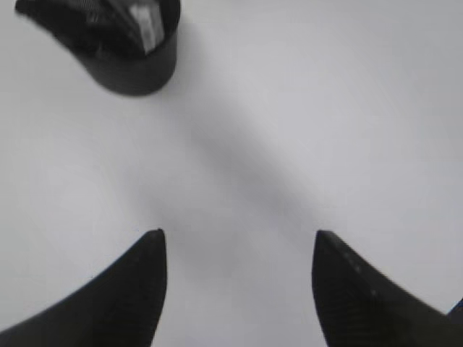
[INFO] required lateral move for the pen holder near x=135, y=77: Left
[INFO] remaining gripper advance to the pen holder near x=135, y=77: 13.8cm
[INFO] vertical error from the gripper axis to the pen holder near x=135, y=77, wrist view: 4.0cm up
